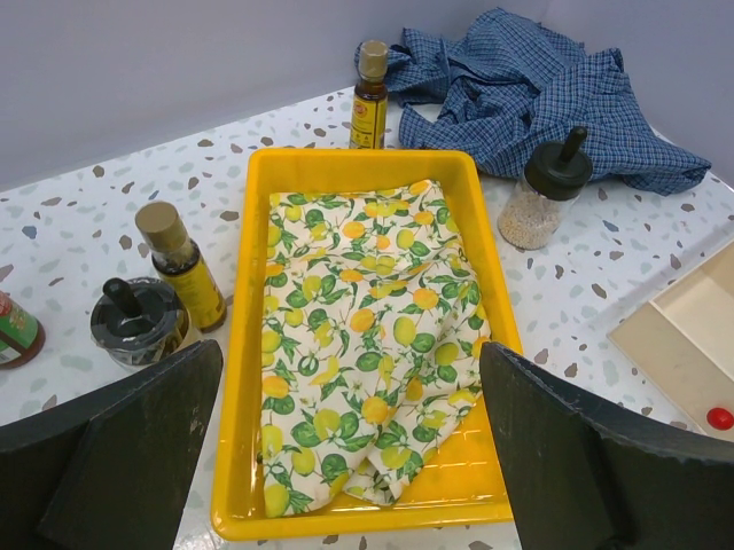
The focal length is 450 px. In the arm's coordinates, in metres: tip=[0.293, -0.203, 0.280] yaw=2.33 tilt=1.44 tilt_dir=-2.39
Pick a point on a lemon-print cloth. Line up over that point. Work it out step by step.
Lemon-print cloth: at (367, 332)
Where the gripper would land: (344, 481)
Offset right in the image ≈ 0.017 m
Offset up in the image ≈ 0.115 m
Image right, in the arm's axes = (cos(yaw), sin(yaw)) = (cos(2.33), sin(2.33)) = (-0.688, 0.725)
Image up, in the arm's axes = (-sin(yaw), cos(yaw)) = (-0.725, -0.688)
Move = offset right × image right + offset up × image up = 0.017 × (-0.688, 0.725) + 0.115 × (-0.725, -0.688) = (-0.095, -0.067) m
Target = tip + move = (0.293, -0.203) + (-0.095, -0.067) = (0.198, -0.270) m
Length of the move = √((-0.095)² + (-0.067)²) = 0.116 m
Lined up before moving (within 0.02 m)? 0.116 ≥ 0.02, so no
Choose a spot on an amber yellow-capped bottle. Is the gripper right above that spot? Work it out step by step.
Amber yellow-capped bottle: at (184, 269)
Where the gripper would land: (344, 481)
Offset right in the image ≈ -0.130 m
Offset up in the image ≈ 0.139 m
Image right, in the arm's axes = (cos(yaw), sin(yaw)) = (cos(2.33), sin(2.33)) = (-0.688, 0.725)
Image up, in the arm's axes = (-sin(yaw), cos(yaw)) = (-0.725, -0.688)
Move = offset right × image right + offset up × image up = -0.130 × (-0.688, 0.725) + 0.139 × (-0.725, -0.688) = (-0.011, -0.190) m
Target = tip + move = (0.293, -0.203) + (-0.011, -0.190) = (0.282, -0.393) m
Length of the move = √((-0.011)² + (-0.190)²) = 0.190 m
Lined up (within 0.02 m)? 0.190 ≥ 0.02, so no
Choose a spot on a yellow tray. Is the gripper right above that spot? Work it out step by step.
Yellow tray: at (254, 206)
Where the gripper would land: (344, 481)
Offset right in the image ≈ -0.096 m
Offset up in the image ≈ 0.244 m
Image right, in the arm's axes = (cos(yaw), sin(yaw)) = (cos(2.33), sin(2.33)) = (-0.688, 0.725)
Image up, in the arm's axes = (-sin(yaw), cos(yaw)) = (-0.725, -0.688)
Move = offset right × image right + offset up × image up = -0.096 × (-0.688, 0.725) + 0.244 × (-0.725, -0.688) = (-0.111, -0.237) m
Target = tip + move = (0.293, -0.203) + (-0.111, -0.237) = (0.182, -0.440) m
Length of the move = √((-0.111)² + (-0.237)²) = 0.262 m
Lined up (within 0.02 m)? 0.262 ≥ 0.02, so no
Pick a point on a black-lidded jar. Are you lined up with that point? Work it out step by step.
Black-lidded jar: at (138, 321)
Where the gripper would land: (344, 481)
Offset right in the image ≈ -0.148 m
Offset up in the image ≈ 0.089 m
Image right, in the arm's axes = (cos(yaw), sin(yaw)) = (cos(2.33), sin(2.33)) = (-0.688, 0.725)
Image up, in the arm's axes = (-sin(yaw), cos(yaw)) = (-0.725, -0.688)
Move = offset right × image right + offset up × image up = -0.148 × (-0.688, 0.725) + 0.089 × (-0.725, -0.688) = (0.037, -0.169) m
Target = tip + move = (0.293, -0.203) + (0.037, -0.169) = (0.330, -0.372) m
Length of the move = √(0.037² + (-0.169)²) = 0.173 m
Lined up (within 0.02 m)? 0.173 ≥ 0.02, so no
